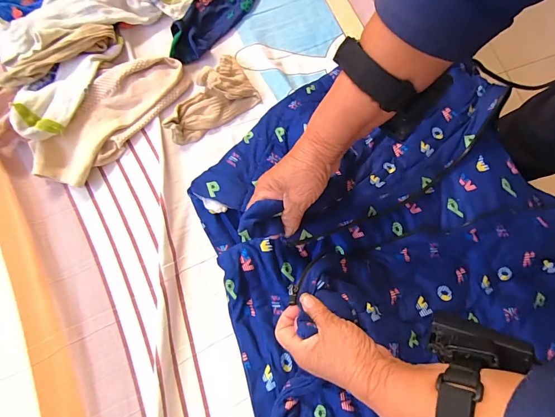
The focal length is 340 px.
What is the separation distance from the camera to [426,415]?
0.741 ft

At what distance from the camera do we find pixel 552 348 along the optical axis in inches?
13.90

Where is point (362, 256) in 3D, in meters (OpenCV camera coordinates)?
(0.102, 0.057, 0.401)

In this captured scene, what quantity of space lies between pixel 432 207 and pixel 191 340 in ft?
1.11

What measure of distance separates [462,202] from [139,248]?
414mm

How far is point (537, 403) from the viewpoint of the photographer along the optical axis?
0.19 metres

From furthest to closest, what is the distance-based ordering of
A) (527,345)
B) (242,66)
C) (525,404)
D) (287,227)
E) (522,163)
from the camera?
(522,163) → (242,66) → (287,227) → (527,345) → (525,404)

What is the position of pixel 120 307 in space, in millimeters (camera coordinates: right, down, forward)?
(-189, 118, 403)

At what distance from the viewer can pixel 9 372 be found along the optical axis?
382 mm

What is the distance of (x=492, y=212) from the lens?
0.42 metres

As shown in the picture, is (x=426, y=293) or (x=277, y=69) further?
(x=277, y=69)

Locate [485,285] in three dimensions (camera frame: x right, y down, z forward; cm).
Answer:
(24.5, 9.1, 39.6)

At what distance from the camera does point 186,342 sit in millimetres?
397

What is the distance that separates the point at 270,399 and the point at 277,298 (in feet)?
0.36

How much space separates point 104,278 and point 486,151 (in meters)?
0.52

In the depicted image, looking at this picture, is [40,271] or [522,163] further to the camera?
[522,163]

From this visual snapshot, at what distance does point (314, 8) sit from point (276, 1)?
5.8 cm

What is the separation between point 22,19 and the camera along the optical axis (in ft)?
1.41

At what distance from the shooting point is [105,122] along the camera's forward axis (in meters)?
0.44

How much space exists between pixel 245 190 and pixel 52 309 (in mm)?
267

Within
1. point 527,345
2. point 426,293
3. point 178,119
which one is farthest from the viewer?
point 178,119

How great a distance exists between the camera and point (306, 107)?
425 mm

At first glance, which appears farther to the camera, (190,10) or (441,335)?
(190,10)
